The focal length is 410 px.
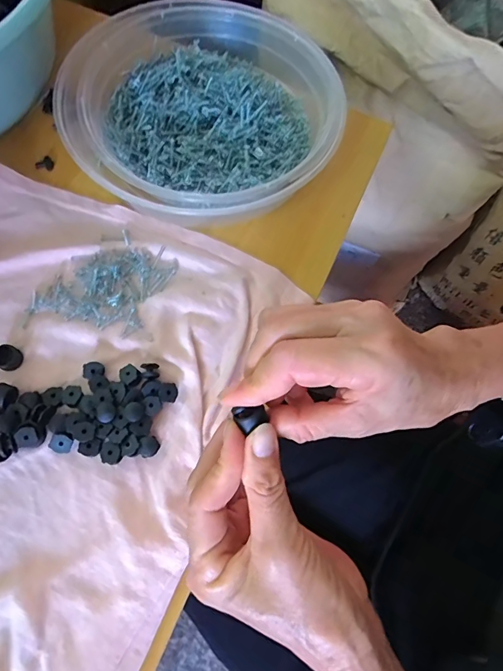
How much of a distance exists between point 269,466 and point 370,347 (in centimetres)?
7.5

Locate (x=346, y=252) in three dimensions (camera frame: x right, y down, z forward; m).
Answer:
(0.151, -0.131, 0.659)

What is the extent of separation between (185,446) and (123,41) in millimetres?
342

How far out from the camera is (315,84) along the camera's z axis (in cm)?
36.5

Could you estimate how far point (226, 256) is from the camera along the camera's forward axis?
32.6cm

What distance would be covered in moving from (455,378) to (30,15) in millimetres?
364

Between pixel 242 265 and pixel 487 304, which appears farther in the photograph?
pixel 487 304

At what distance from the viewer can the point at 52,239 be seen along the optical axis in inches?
12.46

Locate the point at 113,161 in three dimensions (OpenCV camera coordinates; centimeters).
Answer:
(-10.3, -12.9, 30.4)

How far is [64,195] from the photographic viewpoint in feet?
1.089

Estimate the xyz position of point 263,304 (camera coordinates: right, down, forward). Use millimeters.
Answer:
(9, -24, 312)

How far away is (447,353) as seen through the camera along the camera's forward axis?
226 mm

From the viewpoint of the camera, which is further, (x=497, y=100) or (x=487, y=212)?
(x=487, y=212)

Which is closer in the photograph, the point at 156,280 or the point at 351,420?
the point at 351,420

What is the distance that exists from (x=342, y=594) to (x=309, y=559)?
2.4 cm

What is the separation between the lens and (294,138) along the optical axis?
1.159 feet

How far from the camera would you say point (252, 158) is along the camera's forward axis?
340 mm

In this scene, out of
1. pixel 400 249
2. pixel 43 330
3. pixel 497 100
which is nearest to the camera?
pixel 43 330

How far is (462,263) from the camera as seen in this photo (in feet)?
2.579

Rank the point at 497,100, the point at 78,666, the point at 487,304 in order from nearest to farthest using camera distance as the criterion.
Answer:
the point at 78,666 < the point at 497,100 < the point at 487,304

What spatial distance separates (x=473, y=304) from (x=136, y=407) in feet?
2.552

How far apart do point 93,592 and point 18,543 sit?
57 millimetres

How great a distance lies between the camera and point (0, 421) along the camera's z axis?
0.254m
